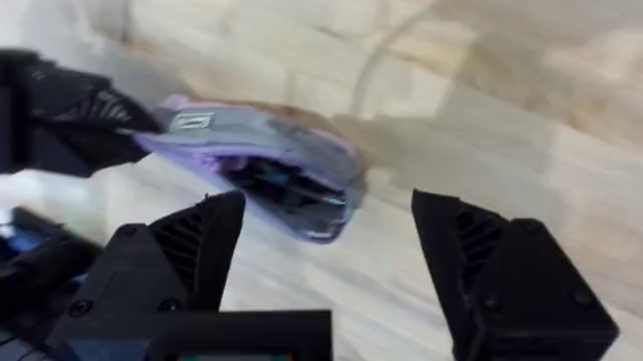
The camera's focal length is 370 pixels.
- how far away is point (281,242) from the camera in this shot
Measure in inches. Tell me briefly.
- Approximately 16.9 inches.
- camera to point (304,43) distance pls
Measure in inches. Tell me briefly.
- Approximately 13.7 inches.
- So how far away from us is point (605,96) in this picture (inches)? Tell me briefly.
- 11.7 inches, roughly.
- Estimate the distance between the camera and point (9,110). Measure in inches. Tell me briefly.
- 11.2 inches from the camera.
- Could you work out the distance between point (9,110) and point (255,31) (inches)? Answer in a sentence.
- I'd say 8.3 inches.
